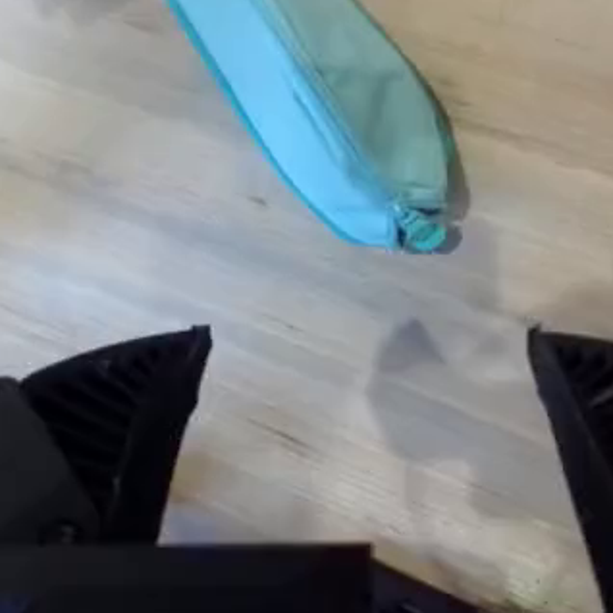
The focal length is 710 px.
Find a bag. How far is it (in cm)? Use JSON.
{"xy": [307, 87], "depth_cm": 32.2}
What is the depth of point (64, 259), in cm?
44.5
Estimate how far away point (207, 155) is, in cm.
42.3
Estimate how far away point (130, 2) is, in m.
0.435
